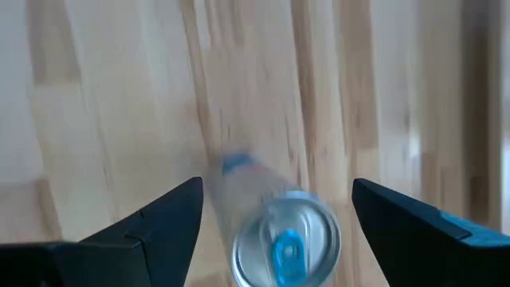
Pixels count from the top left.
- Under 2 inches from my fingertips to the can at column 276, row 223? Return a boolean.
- true
